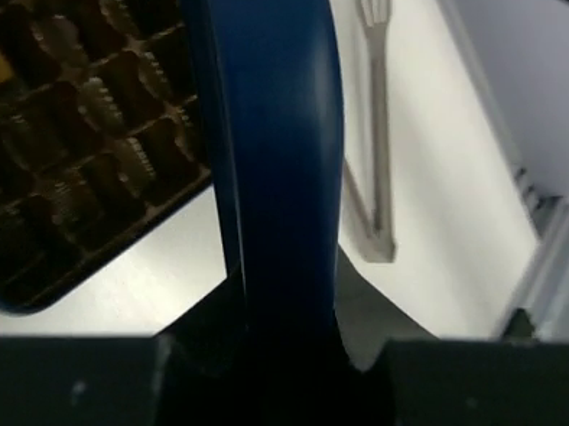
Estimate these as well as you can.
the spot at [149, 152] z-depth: 0.328 meters
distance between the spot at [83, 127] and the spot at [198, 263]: 0.132 meters
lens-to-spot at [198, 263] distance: 0.395 meters
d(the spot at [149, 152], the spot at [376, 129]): 0.251 meters
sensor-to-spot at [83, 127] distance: 0.303 meters
